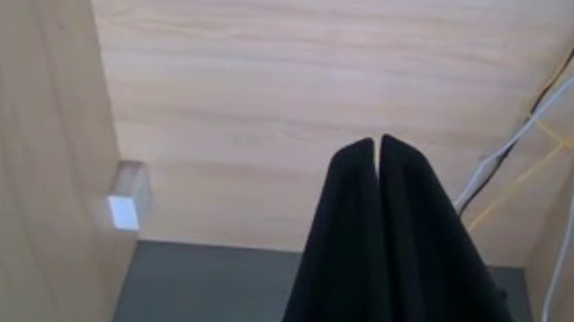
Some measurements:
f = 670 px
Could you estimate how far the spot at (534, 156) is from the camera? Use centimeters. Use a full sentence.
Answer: The spot at (534, 156) appears at a camera distance of 106.7 cm.
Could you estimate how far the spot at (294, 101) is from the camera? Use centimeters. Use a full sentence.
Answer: The spot at (294, 101) appears at a camera distance of 104.3 cm.
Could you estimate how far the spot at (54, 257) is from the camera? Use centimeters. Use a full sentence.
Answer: The spot at (54, 257) appears at a camera distance of 89.9 cm.
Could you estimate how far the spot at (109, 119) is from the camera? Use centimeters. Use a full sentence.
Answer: The spot at (109, 119) appears at a camera distance of 107.1 cm.
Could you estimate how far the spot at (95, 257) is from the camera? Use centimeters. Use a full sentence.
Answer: The spot at (95, 257) appears at a camera distance of 105.8 cm.
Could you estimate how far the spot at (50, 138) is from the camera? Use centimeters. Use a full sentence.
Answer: The spot at (50, 138) appears at a camera distance of 85.4 cm.
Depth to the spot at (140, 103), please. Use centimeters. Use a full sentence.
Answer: Measured from the camera, the spot at (140, 103) is 106.6 cm away.
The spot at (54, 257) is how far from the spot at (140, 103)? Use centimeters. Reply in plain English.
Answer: Straight-line distance, the spot at (140, 103) to the spot at (54, 257): 28.0 cm.
